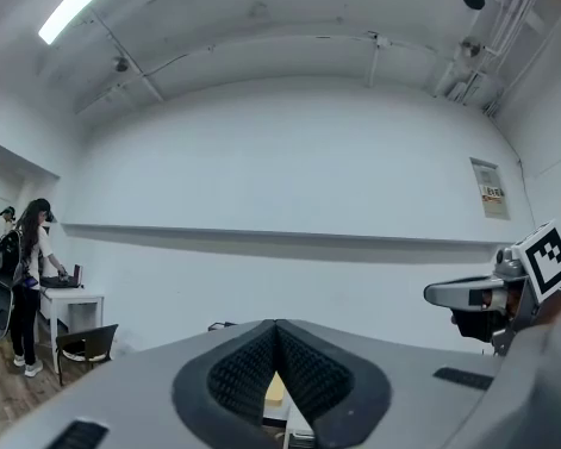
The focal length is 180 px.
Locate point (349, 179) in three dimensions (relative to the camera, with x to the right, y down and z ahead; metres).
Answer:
(0.453, -0.299, 1.132)

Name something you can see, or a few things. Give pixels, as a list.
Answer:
- yellow table (275,388)

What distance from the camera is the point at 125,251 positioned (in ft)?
4.421

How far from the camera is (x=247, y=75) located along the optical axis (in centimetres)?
145.1

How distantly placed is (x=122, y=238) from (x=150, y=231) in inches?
15.58

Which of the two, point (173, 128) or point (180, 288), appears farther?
point (173, 128)

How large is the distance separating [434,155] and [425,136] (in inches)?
7.21

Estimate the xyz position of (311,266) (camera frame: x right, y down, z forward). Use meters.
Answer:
(0.209, 0.280, 1.180)

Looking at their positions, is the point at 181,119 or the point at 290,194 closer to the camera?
the point at 290,194

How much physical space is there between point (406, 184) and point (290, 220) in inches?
33.32

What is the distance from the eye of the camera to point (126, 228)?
1.332 m

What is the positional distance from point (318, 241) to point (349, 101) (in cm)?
118.2

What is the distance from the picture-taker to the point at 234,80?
1493 mm

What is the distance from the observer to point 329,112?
128.5 centimetres

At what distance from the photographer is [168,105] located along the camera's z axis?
1.554 m

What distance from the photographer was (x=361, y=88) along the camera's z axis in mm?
1329

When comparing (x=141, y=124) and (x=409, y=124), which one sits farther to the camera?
(x=141, y=124)

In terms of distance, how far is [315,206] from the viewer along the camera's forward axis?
1.109 metres
